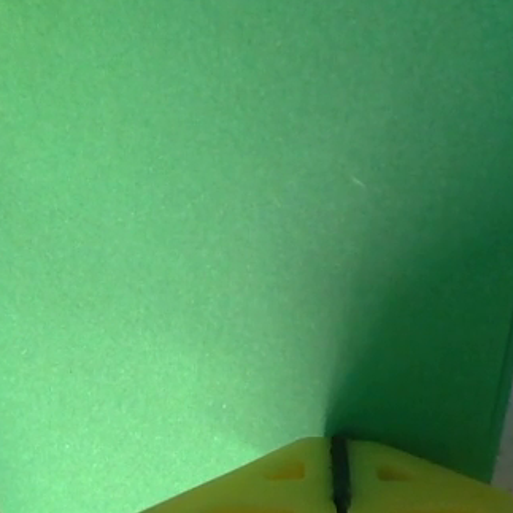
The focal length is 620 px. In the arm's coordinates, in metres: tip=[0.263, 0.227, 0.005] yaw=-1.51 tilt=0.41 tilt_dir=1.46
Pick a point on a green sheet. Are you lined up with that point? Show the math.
Green sheet: at (243, 137)
Going straight down, the gripper lands at: (345, 469)
Error right in the picture: about -0.013 m
Error up in the picture: about 0.050 m
Picture right, in the arm's axes = (cos(yaw), sin(yaw)) = (cos(-1.51), sin(-1.51)) = (0.061, -0.998)
Picture up, in the arm's axes = (-sin(yaw), cos(yaw)) = (0.998, 0.061)
Move = error right * picture right + error up * picture up = -0.013 * (0.061, -0.998) + 0.050 * (0.998, 0.061) = (0.049, 0.016) m
Goal = tip + move = (0.263, 0.227) + (0.049, 0.016) = (0.312, 0.243) m
Distance to move = sqrt(0.049^2 + 0.016^2) = 0.052 m
Lined up (within 0.02 m)? 0.052 >= 0.02, so no
